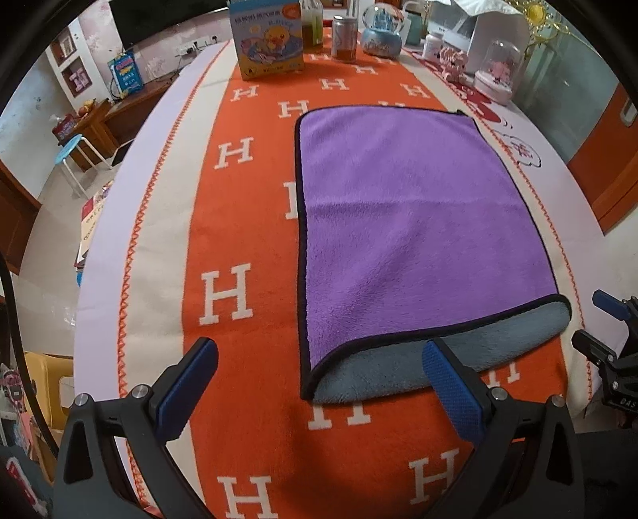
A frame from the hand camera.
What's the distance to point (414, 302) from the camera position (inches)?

~7.1 in

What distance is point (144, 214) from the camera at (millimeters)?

~227 mm

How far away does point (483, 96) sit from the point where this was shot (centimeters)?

~36.3 cm

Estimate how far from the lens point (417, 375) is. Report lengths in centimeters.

~15.0 cm

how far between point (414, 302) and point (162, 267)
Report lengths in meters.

~0.225 m

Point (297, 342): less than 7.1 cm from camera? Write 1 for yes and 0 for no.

0

